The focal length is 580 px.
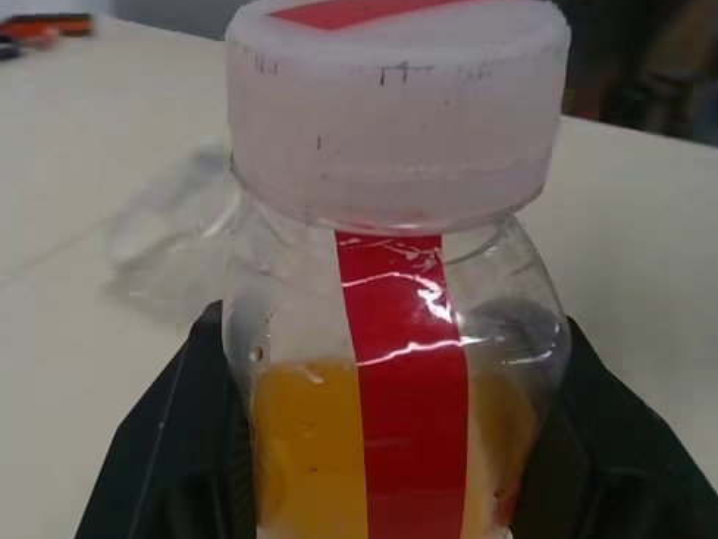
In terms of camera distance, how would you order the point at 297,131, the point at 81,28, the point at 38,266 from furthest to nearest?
1. the point at 81,28
2. the point at 38,266
3. the point at 297,131

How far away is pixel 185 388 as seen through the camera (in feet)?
0.22

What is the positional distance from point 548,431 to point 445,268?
23 millimetres

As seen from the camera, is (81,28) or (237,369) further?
(81,28)

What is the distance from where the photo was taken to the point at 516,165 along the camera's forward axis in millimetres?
62

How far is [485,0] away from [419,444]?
52 millimetres

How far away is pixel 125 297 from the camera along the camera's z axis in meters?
0.27

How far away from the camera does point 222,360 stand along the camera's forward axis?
0.236 ft

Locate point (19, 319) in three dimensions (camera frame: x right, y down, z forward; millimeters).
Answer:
(-155, 23, 254)

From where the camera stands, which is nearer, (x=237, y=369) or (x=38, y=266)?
(x=237, y=369)

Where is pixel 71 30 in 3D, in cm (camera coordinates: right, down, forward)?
(-32.6, -27.2, 62.6)

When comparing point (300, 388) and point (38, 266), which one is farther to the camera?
point (38, 266)

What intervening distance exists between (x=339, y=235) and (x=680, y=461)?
0.04 meters

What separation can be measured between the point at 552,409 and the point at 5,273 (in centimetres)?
28.9

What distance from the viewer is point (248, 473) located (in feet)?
0.22

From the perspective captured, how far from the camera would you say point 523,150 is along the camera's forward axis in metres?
0.06

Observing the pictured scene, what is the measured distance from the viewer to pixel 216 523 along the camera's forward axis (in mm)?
61

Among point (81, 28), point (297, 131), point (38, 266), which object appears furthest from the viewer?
point (81, 28)

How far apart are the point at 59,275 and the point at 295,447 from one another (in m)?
0.26

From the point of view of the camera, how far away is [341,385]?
0.06 m

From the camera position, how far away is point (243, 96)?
0.199 feet

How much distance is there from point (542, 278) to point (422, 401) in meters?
0.02

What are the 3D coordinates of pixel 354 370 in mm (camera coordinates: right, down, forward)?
(-1, 11, 61)
